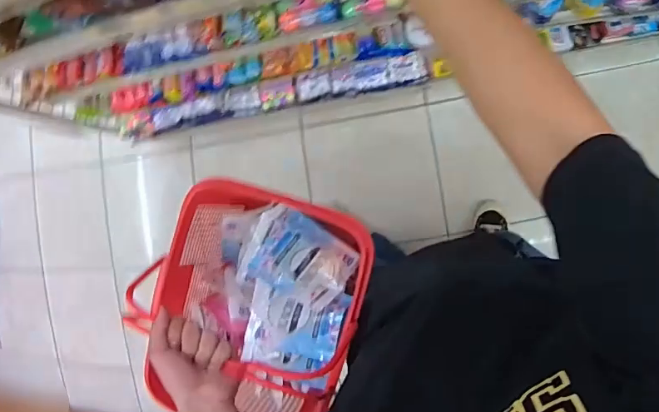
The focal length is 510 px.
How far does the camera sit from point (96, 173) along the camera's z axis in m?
1.985

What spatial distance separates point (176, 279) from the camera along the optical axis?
0.789 meters

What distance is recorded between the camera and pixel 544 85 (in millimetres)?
352

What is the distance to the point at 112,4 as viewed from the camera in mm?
708

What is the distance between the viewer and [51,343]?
208.1 centimetres

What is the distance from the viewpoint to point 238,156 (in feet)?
5.846

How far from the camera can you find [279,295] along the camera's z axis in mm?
752

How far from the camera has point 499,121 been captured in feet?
1.237
